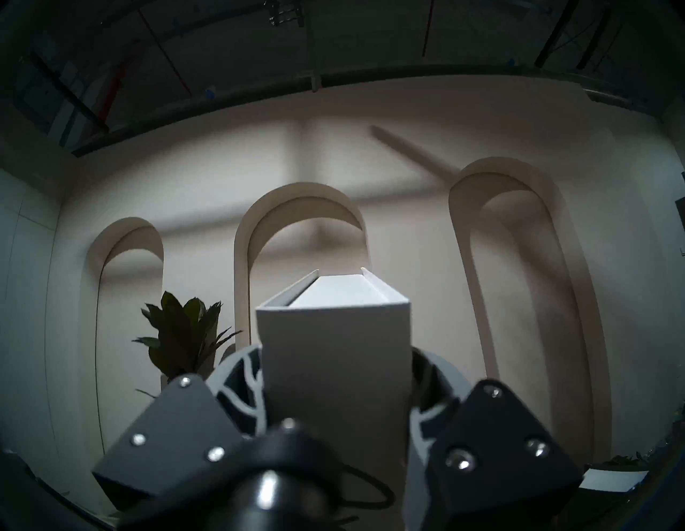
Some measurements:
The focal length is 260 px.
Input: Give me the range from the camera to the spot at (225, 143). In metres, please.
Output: 1.76 meters
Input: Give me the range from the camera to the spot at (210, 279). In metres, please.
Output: 1.49 meters
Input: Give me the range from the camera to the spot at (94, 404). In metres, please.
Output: 1.50 meters
